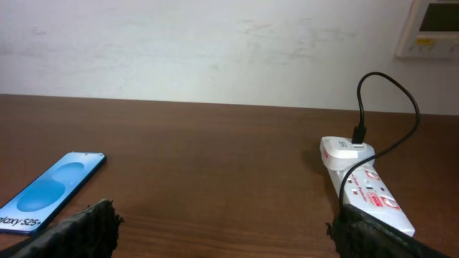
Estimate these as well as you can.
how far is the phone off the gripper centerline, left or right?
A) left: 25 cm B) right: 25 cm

A

